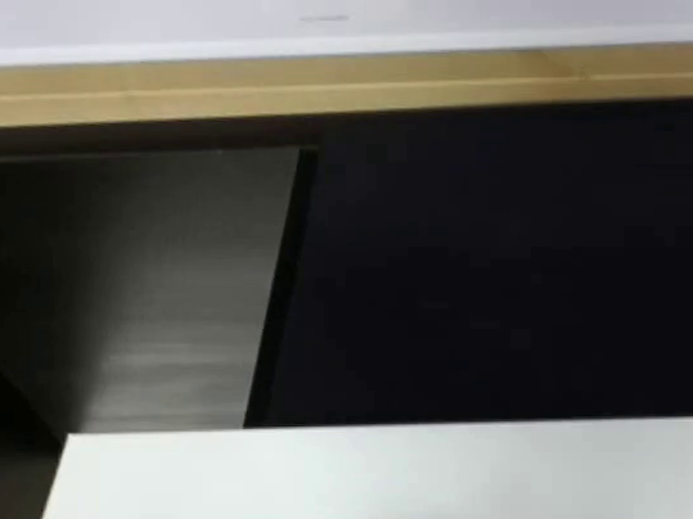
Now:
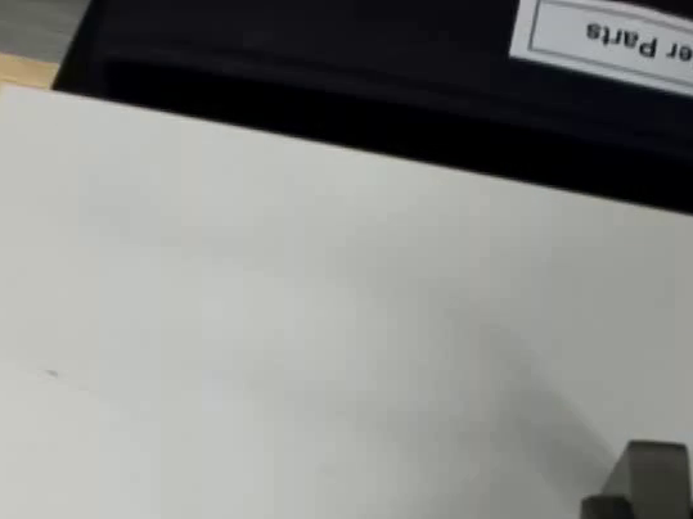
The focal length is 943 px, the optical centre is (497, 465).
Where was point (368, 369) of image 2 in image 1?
out of view
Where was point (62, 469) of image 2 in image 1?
out of view
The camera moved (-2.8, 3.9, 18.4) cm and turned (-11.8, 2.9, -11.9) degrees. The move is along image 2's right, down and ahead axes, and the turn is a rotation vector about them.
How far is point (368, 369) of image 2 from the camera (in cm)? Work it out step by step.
In image 1: out of view, so can't triangulate
Estimated depth: about 20.5 cm
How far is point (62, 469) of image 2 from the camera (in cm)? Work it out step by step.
In image 1: out of view, so can't triangulate
Estimated depth: about 19.1 cm
